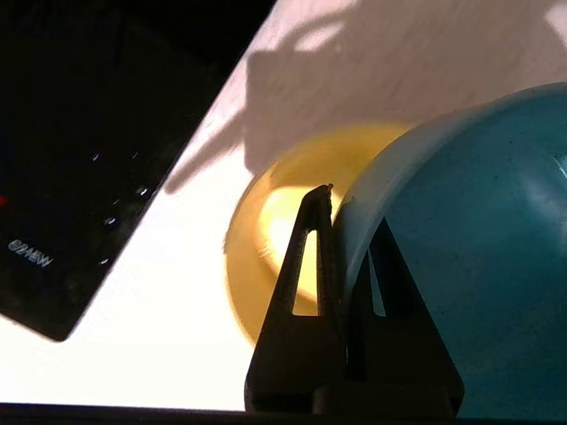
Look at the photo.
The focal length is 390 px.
the black cooktop at [37, 165] distance from lens (centimetres) = 19.5
the surface at [184, 345] distance from viewpoint (centimetres) = 22.7
real distance the surface at [388, 94] to the black cooktop at [37, 165] (centimetres) = 17.7
distance between the surface at [107, 163] and the surface at [150, 339] (centimetres) = 10.3
depth to the surface at [105, 217] (centimetres) = 20.3
depth to the surface at [495, 90] (centimetres) = 18.6
